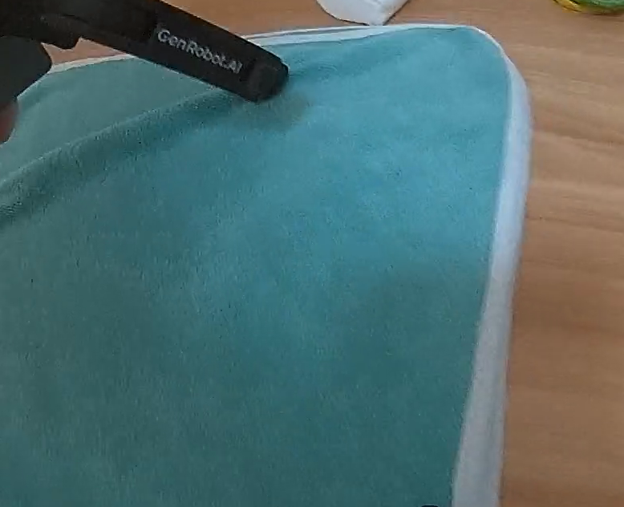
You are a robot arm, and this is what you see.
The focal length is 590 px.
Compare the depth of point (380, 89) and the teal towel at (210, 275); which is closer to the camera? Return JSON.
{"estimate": "teal towel at (210, 275)"}
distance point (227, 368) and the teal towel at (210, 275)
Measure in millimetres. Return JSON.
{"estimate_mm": 41}
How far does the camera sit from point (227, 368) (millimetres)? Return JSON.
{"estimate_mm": 207}
